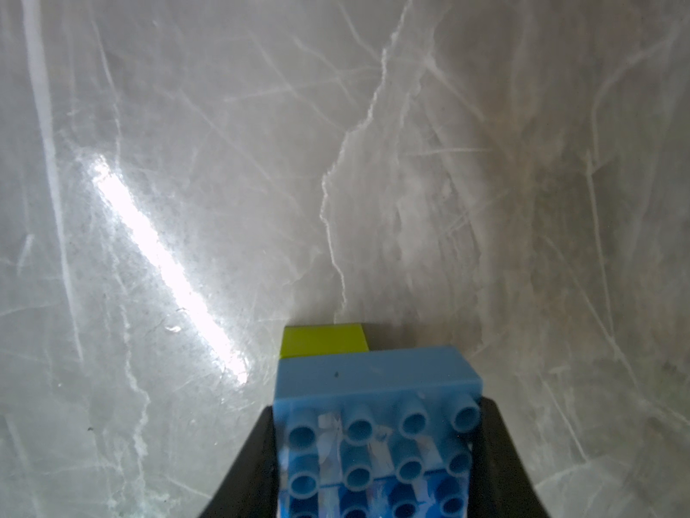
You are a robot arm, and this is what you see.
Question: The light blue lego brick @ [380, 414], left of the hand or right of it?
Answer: Right, judging by the image.

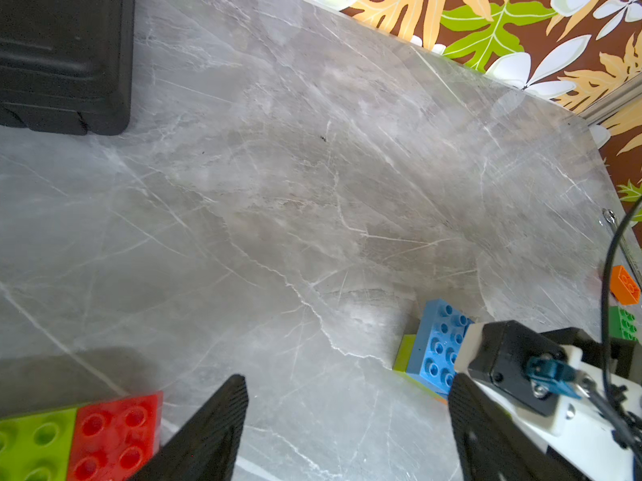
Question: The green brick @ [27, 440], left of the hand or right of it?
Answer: Left, judging by the image.

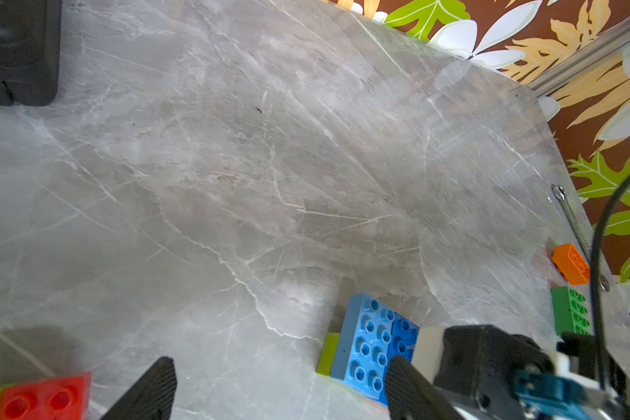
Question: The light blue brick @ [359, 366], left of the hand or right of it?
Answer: Right, judging by the image.

